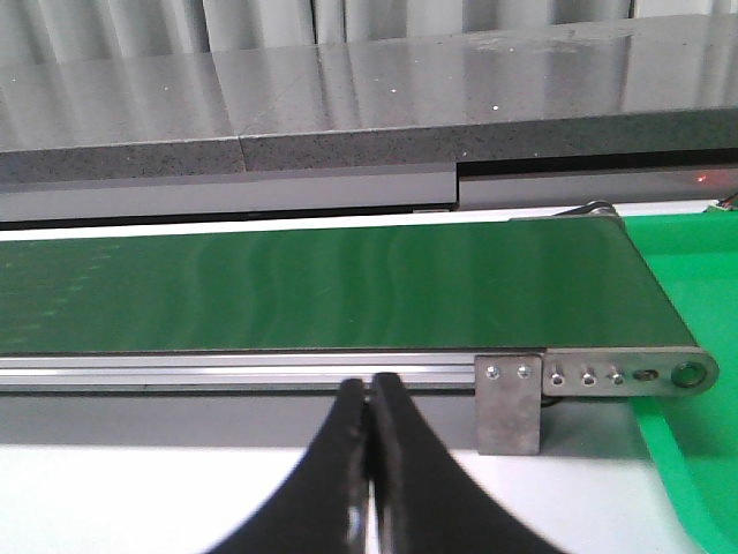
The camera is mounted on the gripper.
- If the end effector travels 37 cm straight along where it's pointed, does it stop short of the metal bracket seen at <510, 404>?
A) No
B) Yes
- A
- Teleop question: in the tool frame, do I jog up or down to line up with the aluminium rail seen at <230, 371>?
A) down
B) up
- A
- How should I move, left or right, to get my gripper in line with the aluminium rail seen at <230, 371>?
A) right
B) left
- B
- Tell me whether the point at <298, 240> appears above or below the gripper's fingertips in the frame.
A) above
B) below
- A
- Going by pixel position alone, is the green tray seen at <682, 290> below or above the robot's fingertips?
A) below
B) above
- B
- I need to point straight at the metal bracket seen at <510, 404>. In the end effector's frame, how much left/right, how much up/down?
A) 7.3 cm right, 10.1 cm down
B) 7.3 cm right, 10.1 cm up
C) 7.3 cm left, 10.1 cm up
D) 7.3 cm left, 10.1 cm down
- A
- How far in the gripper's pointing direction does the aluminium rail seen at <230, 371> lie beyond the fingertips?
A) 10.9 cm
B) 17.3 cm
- B
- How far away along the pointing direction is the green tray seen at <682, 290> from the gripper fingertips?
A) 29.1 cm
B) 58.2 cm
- A
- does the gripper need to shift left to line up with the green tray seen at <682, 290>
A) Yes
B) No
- B
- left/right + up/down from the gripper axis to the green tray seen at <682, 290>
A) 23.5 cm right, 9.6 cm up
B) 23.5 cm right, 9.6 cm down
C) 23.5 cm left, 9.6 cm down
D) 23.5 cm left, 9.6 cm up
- B
